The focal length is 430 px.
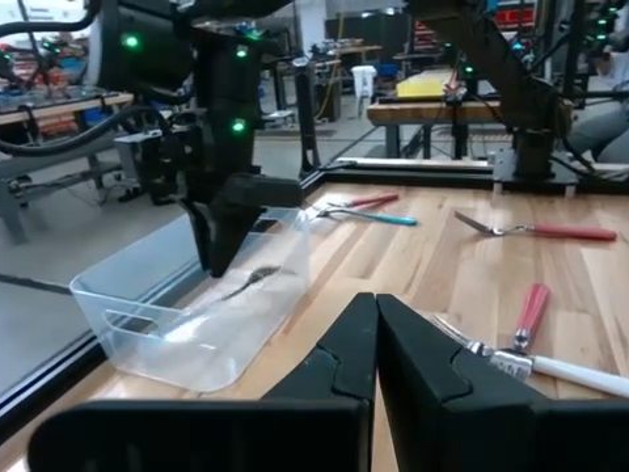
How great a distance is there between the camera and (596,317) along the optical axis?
1.195ft

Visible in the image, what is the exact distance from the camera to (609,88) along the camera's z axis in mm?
1700

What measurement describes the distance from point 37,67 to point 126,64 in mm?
3974

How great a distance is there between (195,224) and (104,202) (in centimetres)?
388.4

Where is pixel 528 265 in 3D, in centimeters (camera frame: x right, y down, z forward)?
(24.0, 3.3, 45.9)

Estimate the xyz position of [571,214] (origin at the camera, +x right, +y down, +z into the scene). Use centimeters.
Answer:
(36.2, -3.0, 57.3)

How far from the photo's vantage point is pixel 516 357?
1.059ft

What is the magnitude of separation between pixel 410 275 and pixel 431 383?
1.367 feet

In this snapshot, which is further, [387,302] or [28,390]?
[28,390]

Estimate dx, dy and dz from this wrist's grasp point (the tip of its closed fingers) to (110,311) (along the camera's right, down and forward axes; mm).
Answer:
(-168, 36, 215)

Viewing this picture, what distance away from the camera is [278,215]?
47.5 cm

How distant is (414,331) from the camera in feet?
0.26

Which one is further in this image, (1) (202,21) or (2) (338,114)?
(2) (338,114)

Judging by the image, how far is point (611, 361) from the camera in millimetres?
314

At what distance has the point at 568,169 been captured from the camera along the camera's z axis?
0.67 metres

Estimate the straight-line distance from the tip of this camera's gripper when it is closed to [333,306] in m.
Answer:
0.32

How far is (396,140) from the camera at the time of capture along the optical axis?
187.7cm

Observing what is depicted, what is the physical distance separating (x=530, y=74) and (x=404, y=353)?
0.63m

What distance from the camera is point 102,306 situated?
0.33 meters

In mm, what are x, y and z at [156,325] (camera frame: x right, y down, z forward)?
(-112, 64, 310)

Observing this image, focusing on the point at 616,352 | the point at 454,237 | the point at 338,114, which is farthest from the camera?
the point at 338,114

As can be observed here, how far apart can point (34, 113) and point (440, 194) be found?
3.33 m

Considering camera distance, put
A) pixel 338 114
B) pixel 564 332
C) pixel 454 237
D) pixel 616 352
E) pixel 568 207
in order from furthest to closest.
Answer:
1. pixel 338 114
2. pixel 568 207
3. pixel 454 237
4. pixel 564 332
5. pixel 616 352

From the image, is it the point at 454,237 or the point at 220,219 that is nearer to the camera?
the point at 220,219

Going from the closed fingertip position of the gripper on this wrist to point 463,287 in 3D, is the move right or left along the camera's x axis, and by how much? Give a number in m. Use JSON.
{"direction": "right", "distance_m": 0.139}

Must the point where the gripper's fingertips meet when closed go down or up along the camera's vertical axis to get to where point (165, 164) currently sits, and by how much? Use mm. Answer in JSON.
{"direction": "up", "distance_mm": 75}

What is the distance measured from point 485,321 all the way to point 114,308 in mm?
309
